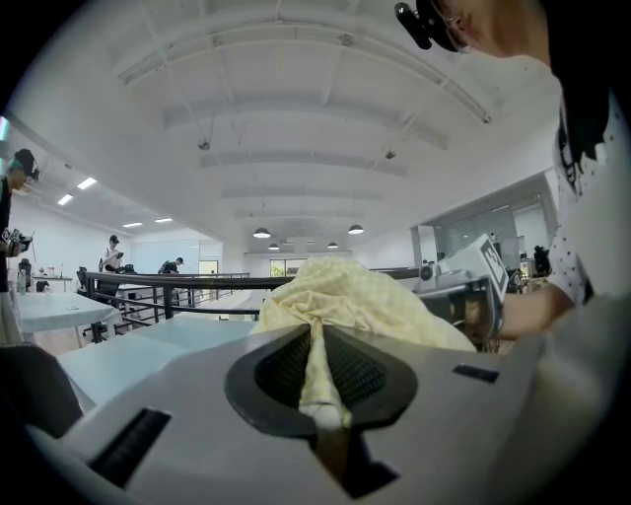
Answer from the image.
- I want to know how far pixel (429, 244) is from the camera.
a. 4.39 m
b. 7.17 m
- a
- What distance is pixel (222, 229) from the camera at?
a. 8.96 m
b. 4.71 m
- b
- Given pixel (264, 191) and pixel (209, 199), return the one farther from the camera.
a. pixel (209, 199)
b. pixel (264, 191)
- b
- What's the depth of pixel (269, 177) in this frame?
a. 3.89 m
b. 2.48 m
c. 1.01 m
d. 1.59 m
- a
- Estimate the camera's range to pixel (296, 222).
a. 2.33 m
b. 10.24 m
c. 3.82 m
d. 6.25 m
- d
